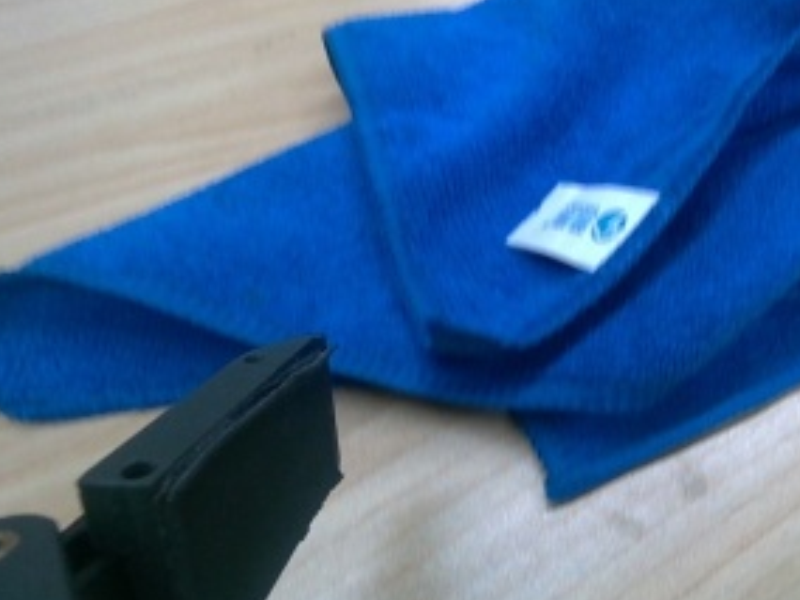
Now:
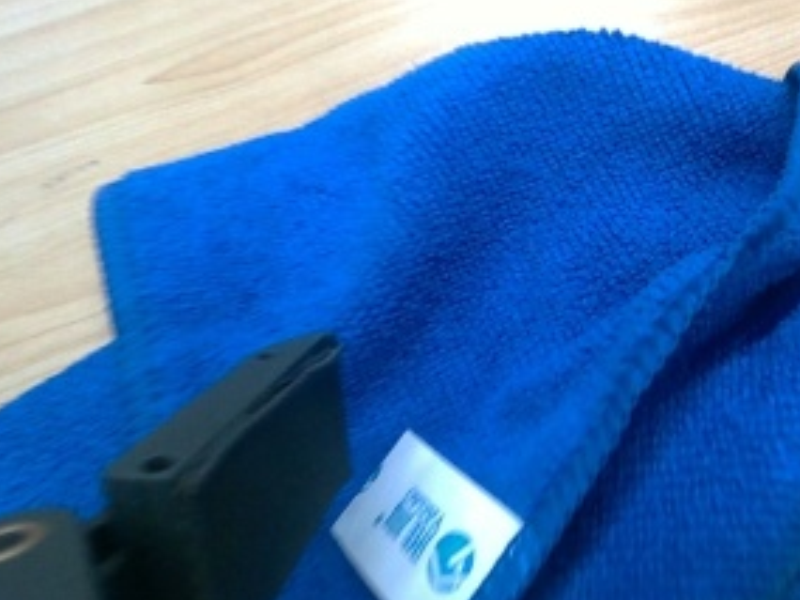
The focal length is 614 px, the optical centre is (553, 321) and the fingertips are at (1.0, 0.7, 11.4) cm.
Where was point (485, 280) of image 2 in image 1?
[617, 91]
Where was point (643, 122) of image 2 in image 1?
out of view
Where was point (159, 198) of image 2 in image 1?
[375, 36]
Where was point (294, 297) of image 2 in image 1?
[477, 97]
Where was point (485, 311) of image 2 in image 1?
[618, 110]
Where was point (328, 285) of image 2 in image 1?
[501, 91]
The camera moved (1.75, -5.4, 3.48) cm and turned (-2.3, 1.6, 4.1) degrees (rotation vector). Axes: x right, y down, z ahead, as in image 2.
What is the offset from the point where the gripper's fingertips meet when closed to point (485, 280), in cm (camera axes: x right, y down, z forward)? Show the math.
Match in image 1: (617, 91)
Lens distortion: small
With the camera's turn undone = (617, 91) rotated by (2.3, -1.6, -4.1) degrees = (583, 60)
Parallax in y = 60 − 280 = -220 px
Pixels from centre = 60 − 321 = -261 px
Depth = (focal length × move down − pixels from centre × move ahead) / parallax = (614 × (-5.4) − (-261) × 3.48) / (-220) = (-3315.6 − (-908.28)) / (-220) = -2407.32 / (-220) = 10.9 cm
Right of the camera = (x − centre x) × depth / focal length = (485 − 553) × 10.9 / 614 = -1.2 cm
Down from the camera = (y − centre y) × depth / focal length = (280 − 321) × 10.9 / 614 = -0.7 cm
From the fingertips = (right, down, depth) − fingertips = (-1.2, -0.7, 10.9) − (1.0, 0.7, 11.4) = (-2.2, -1.4, -0.5) cm
Between the fingers? maybe
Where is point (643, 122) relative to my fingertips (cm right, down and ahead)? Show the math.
Match in image 1: out of view, so can't triangulate
Estimated depth ≈ 11.9 cm
Right of the camera = (x − centre x) × depth / focal length = (643 − 553) × 11.9 / 614 = 1.7 cm
Down from the camera = (y − centre y) × depth / focal length = (122 − 321) × 11.9 / 614 = -3.9 cm
From the fingertips = (right, down, depth) − fingertips = (1.7, -3.9, 11.9) − (1.0, 0.7, 11.4) = (0.7, -4.6, 0.5) cm
Between the fingers? no
